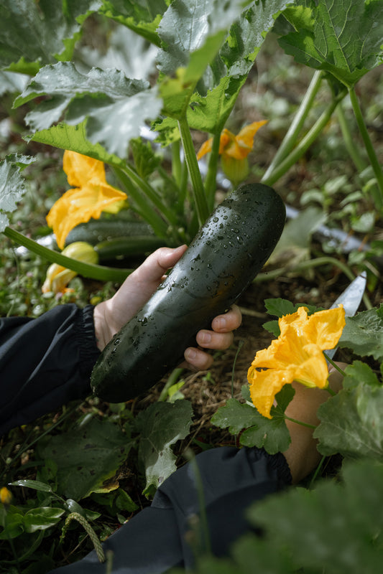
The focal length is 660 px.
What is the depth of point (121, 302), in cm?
73.4
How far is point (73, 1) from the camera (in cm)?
76.8
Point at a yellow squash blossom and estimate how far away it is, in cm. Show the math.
Position in the image: (294, 355)
Edge pixels: (253, 402), (340, 306)
Size in the image = sqrt((340 - 253)^2 + (402 - 306)^2) = 130 px
Actual size ≈ 10.6 cm
Depth = focal length * actual size / size in the image = 660 * 10.6 / 130 = 53.8 cm
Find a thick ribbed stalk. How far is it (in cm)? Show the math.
Position in the image: (297, 123)
Edge pixels: (265, 179), (321, 72)
Size in the image = sqrt((321 - 265)^2 + (179 - 72)^2) = 121 px
Actual size ≈ 15.0 cm
Depth = focal length * actual size / size in the image = 660 * 15.0 / 121 = 81.8 cm
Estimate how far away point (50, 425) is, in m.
0.732
